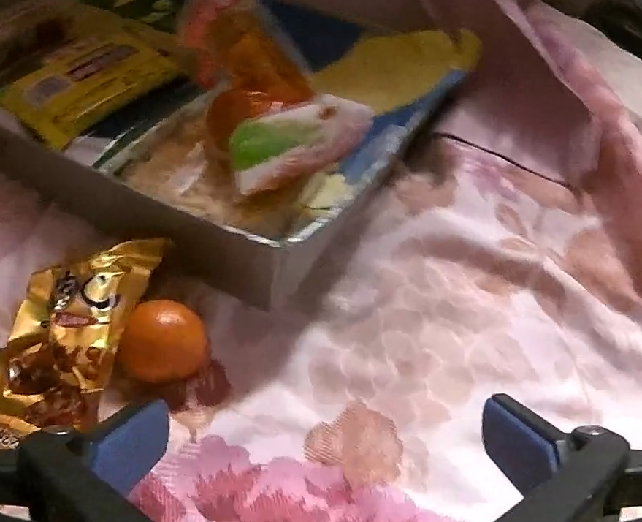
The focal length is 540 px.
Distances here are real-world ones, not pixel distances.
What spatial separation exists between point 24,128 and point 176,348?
0.159 metres

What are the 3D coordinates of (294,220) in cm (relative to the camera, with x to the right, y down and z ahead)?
(-1.1, -1.7, 23.4)

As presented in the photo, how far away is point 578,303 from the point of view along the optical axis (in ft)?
0.759

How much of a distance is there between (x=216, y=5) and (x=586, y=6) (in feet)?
1.448

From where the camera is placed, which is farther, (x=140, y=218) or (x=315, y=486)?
(x=140, y=218)

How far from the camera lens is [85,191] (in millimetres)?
221

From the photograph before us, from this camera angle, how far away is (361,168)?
264mm

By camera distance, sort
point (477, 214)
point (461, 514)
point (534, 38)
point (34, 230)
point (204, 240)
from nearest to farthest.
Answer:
1. point (461, 514)
2. point (204, 240)
3. point (34, 230)
4. point (477, 214)
5. point (534, 38)

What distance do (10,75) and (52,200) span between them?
4.41 inches

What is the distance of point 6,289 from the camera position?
0.203 m

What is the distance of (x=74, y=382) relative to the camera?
169 millimetres

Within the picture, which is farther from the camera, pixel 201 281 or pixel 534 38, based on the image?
pixel 534 38

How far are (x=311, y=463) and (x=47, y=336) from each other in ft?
0.347

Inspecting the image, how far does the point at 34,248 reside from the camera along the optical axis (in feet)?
0.719

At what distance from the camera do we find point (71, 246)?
0.733 feet

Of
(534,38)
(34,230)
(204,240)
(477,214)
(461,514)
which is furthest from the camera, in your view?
(534,38)

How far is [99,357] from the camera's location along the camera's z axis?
0.564 feet

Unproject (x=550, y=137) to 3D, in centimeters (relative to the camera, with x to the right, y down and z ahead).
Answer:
(13.3, -7.2, 29.3)

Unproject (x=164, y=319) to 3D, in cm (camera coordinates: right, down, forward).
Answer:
(-5.4, 2.0, 18.2)

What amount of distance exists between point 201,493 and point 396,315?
0.358ft

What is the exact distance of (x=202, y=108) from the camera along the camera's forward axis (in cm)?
27.8

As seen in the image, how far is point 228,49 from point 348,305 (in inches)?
4.99
